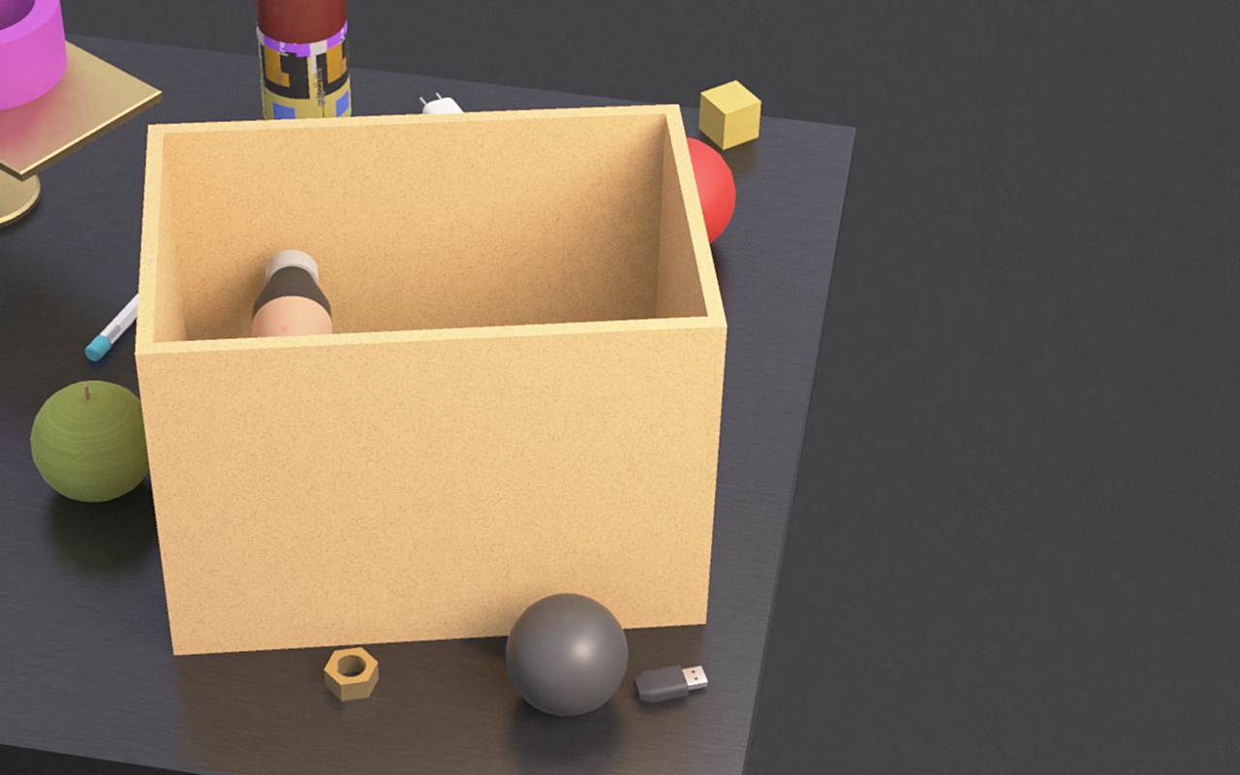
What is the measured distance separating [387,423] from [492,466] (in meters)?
0.07

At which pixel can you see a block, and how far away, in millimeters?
(729, 114), 1776 millimeters

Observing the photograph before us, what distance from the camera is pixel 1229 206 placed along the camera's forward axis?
3.13m

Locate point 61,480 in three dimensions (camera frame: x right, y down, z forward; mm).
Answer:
(-325, 54, 1469)

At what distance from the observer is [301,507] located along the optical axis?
4.426 feet

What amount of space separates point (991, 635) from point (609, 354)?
1.35m

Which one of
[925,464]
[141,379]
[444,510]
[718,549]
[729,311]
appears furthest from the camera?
[925,464]

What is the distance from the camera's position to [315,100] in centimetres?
170.4

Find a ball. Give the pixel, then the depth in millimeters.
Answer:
(567, 654), 1342 millimeters

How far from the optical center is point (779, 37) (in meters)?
3.39

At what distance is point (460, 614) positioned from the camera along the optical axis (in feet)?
4.64

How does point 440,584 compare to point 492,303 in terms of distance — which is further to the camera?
point 492,303

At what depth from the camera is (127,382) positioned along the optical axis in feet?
5.21

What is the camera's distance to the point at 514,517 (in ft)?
4.50

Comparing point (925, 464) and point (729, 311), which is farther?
point (925, 464)

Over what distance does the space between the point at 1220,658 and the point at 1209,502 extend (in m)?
0.23

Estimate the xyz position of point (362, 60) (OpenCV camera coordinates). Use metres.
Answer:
(-0.338, -0.430, 3.322)

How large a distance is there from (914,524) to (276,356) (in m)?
1.50

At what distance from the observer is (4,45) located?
5.175 ft
